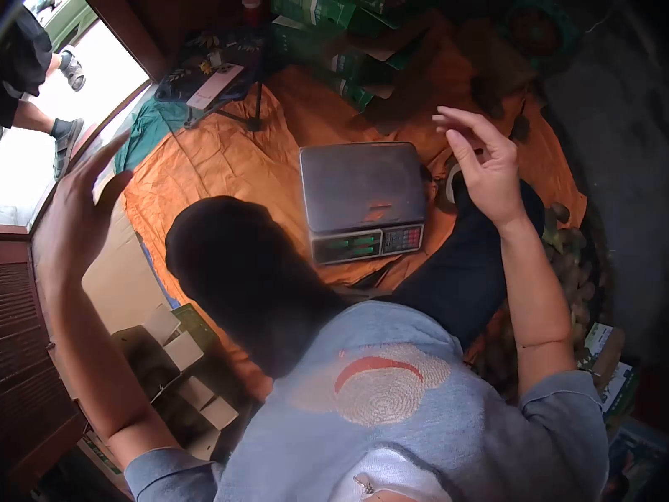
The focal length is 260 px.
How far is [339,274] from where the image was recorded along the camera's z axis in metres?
0.72

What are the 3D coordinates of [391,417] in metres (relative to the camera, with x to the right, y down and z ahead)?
(0.051, 0.147, 0.189)

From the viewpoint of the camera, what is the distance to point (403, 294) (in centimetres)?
46.8

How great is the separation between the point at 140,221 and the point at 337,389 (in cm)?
78.7

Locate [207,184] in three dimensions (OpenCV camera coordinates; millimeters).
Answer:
(-384, -202, 693)

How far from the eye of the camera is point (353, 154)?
0.65m

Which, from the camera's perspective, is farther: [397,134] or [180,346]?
[397,134]

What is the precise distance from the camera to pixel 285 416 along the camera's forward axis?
0.21 meters

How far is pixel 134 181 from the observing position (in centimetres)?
64.4

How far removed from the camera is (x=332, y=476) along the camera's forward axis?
6.14 inches

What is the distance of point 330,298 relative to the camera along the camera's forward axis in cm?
50.6

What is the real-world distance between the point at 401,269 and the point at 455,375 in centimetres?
57.5

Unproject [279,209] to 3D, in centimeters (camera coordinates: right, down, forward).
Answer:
(-15.6, -11.8, 72.1)

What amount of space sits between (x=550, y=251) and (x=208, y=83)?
1.25 m

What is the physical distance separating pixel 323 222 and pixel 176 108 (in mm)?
658

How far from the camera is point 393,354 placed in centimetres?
26.5

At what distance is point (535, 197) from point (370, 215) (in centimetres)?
40.9

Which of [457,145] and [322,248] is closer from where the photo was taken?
[457,145]

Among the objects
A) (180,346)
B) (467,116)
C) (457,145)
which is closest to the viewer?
(467,116)

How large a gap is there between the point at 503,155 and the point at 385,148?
516mm

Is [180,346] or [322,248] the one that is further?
[322,248]

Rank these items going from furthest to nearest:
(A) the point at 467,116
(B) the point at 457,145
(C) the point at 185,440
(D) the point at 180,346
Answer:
1. (C) the point at 185,440
2. (D) the point at 180,346
3. (B) the point at 457,145
4. (A) the point at 467,116

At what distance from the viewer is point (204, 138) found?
2.254 feet
